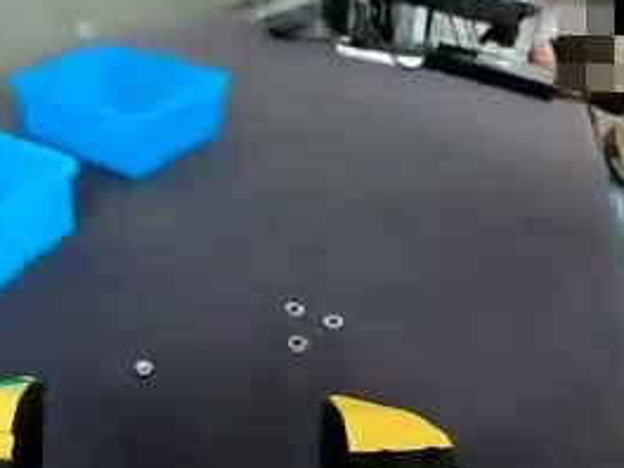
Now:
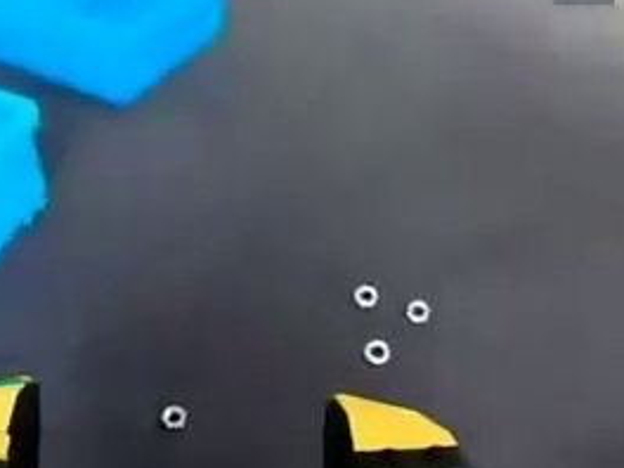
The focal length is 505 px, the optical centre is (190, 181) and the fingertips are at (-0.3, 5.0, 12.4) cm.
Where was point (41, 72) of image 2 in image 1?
[74, 148]
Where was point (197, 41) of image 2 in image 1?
[202, 136]
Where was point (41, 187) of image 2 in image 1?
[72, 223]
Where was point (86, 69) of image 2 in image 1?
[111, 147]
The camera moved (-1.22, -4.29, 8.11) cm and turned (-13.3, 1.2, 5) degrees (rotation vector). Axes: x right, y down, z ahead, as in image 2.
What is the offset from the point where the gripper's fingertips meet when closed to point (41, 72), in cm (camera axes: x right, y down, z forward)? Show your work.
In image 1: (74, 148)
Lens distortion: too large to triangulate
Depth ≈ 31.1 cm
Right of the camera ≈ -9.6 cm
Down from the camera ≈ -7.1 cm
Offset = (right, down, depth) - fingertips = (-9.6, -7.1, 31.1) - (-0.3, 5.0, 12.4) = (-9.3, -12.1, 18.7) cm
Between the fingers? no
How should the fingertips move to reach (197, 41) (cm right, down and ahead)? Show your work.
In image 1: (202, 136)
Lens distortion: too large to triangulate
Depth ≈ 32.4 cm
Right of the camera ≈ 0.5 cm
Down from the camera ≈ -9.2 cm
Offset = (right, down, depth) - fingertips = (0.5, -9.2, 32.4) - (-0.3, 5.0, 12.4) = (0.8, -14.2, 20.0) cm
Between the fingers? no
